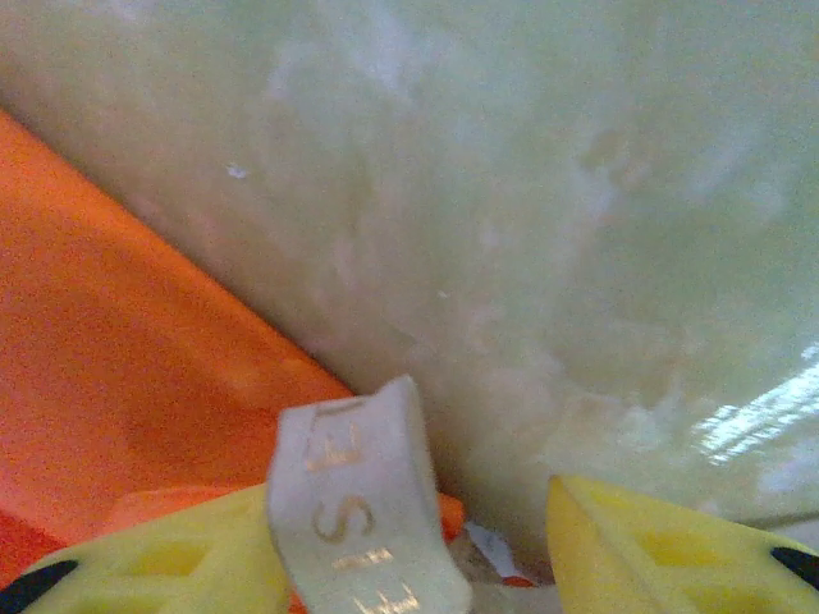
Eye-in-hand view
Gripper should close in on the orange paper at x=128, y=371. Down or up in the image?
up

From the orange paper at x=128, y=371 to the cream ribbon at x=365, y=512: what is the 3D move in camera-relative left/right, up/down and forward/back? I need it in millimetres. Positive means left and down and forward.
-53, +17, -31

